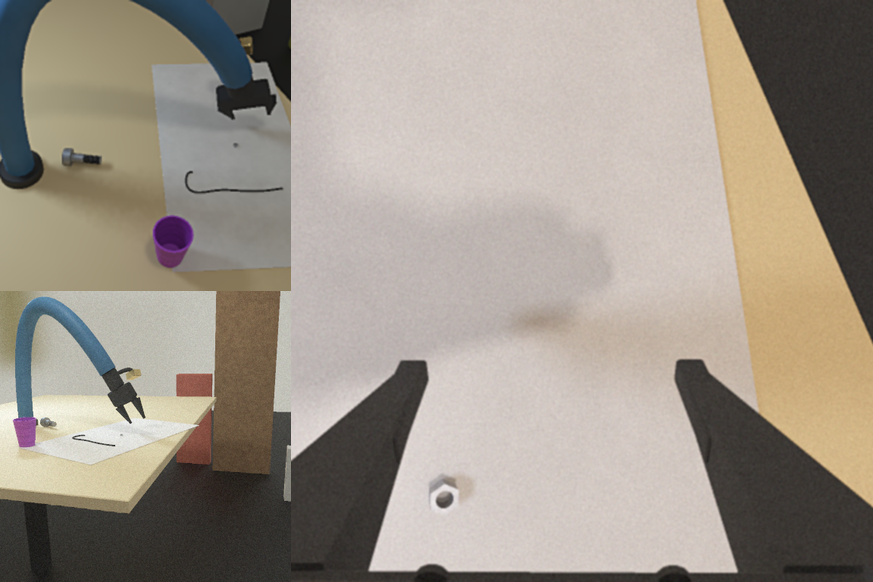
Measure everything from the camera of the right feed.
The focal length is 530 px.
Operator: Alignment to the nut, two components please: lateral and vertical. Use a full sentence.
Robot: To face the nut head-on, the hand should translate 0.036 metres left and 0.064 metres down.
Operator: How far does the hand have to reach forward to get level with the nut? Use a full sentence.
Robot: In the gripper's forward direction, the gap from the tips to the nut measures 0.011 metres.
